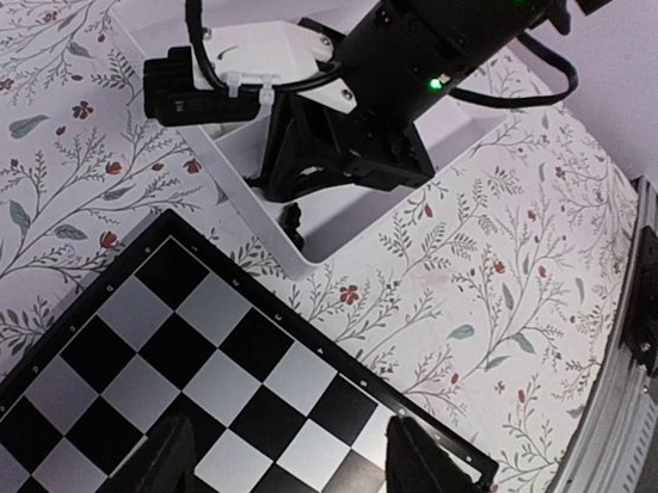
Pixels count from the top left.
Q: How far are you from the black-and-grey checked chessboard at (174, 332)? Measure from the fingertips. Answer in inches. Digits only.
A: 5.3
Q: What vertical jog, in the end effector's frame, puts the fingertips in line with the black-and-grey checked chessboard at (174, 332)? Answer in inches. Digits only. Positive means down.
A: 2.2
